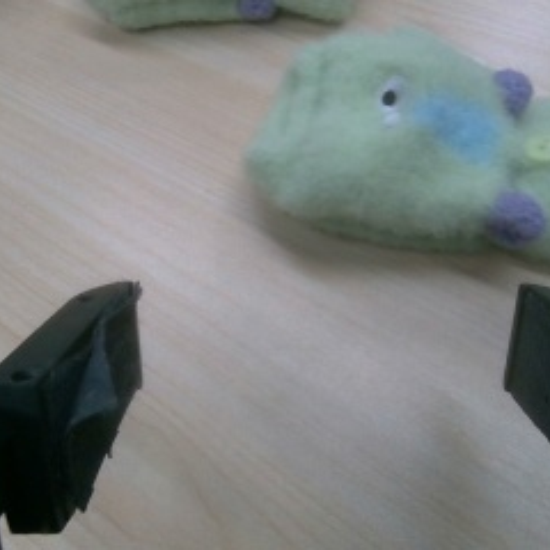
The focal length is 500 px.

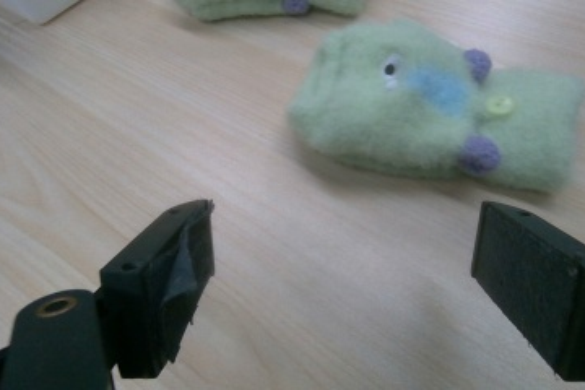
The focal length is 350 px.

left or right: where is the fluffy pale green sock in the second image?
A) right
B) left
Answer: A)
